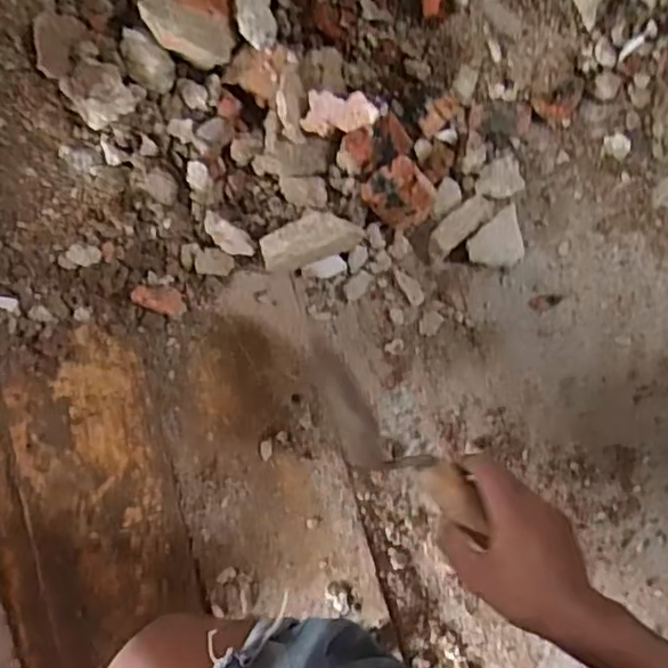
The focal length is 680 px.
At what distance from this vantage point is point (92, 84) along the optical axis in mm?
528

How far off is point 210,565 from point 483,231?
1.249ft

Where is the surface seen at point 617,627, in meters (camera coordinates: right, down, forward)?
(0.182, 0.189, 0.438)

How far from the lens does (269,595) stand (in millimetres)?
601

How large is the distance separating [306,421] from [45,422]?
0.249 m

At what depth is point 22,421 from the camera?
2.114 feet

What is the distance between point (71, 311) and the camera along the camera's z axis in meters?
0.629

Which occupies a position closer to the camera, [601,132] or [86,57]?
[86,57]

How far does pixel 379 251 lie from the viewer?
24.34 inches

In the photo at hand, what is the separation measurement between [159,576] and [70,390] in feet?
0.619

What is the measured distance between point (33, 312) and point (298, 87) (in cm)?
31.3

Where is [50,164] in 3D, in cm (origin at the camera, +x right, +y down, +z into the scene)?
(-23.9, -14.3, 57.5)

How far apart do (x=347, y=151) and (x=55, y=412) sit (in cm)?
36.1

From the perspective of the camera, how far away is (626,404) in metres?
0.587

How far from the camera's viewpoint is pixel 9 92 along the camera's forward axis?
1.766ft

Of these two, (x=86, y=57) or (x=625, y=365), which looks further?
(x=625, y=365)

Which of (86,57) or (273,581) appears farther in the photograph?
(273,581)

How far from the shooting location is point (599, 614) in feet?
1.466

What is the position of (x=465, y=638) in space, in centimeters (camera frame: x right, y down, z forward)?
(11.5, 26.5, 59.4)

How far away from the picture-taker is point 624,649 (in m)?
0.429

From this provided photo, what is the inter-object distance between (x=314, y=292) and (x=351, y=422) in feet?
0.479
